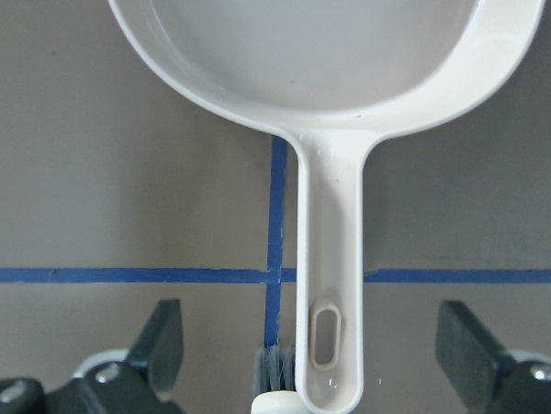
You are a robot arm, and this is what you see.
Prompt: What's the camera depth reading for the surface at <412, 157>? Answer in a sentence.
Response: It's about 264 mm away.

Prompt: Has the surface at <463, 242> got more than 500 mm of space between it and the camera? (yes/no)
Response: no

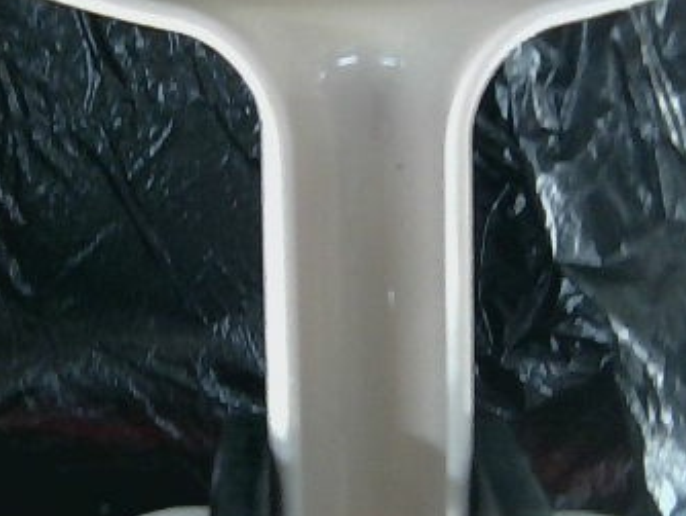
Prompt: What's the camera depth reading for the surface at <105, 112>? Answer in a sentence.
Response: It's about 310 mm away.

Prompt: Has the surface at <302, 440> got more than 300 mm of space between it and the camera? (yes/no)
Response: no

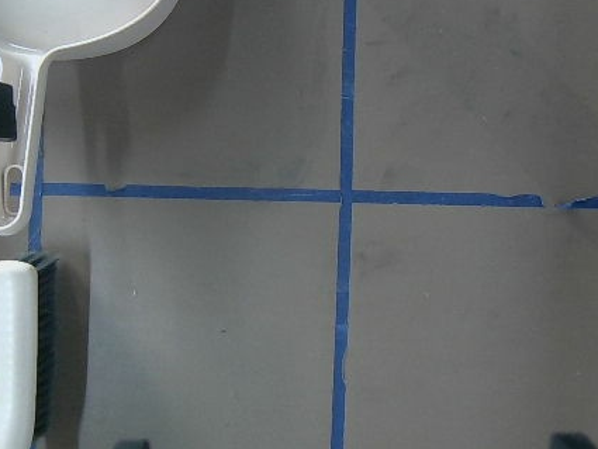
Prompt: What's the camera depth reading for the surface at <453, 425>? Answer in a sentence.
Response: It's about 513 mm away.

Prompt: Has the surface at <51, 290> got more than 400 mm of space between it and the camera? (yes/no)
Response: yes

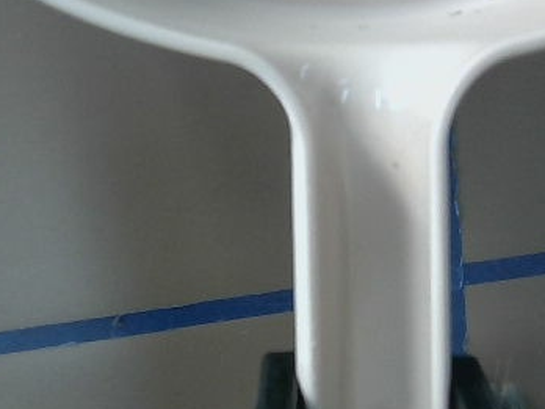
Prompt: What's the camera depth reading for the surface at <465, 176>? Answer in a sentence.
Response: It's about 290 mm away.

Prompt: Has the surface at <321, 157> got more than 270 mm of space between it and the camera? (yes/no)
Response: no

